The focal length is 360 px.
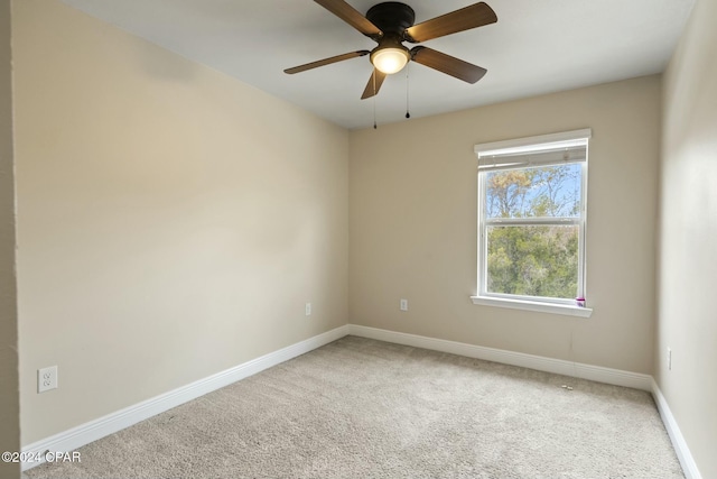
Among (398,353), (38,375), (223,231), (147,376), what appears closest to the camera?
(38,375)

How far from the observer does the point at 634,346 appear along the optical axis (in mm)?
2838

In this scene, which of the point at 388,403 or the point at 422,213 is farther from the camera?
the point at 422,213

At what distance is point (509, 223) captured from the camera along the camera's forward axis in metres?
3.41

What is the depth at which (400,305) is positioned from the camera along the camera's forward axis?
157 inches

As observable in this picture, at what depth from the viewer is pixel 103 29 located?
213 cm

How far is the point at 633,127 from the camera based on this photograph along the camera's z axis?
9.16 ft

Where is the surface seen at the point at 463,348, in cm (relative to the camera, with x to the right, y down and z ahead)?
(104, 108, 358)

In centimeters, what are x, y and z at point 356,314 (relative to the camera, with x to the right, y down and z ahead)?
(-2, 89, 430)

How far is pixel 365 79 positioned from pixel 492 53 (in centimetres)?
95

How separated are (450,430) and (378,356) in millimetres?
1366

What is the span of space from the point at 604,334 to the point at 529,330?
22.1 inches

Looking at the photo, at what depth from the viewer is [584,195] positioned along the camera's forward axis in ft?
9.95

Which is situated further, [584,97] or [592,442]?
[584,97]

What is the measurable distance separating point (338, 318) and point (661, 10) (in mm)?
3628

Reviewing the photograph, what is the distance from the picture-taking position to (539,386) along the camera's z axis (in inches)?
113

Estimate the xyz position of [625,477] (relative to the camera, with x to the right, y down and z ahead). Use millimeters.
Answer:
(1343, 1194, 1817)

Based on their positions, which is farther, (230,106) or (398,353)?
(398,353)

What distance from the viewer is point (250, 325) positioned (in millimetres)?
3105

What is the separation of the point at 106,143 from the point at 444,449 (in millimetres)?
2666

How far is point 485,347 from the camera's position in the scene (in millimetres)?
3471

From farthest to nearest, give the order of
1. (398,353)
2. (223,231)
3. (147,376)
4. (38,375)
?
(398,353), (223,231), (147,376), (38,375)

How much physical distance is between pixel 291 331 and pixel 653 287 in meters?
3.06
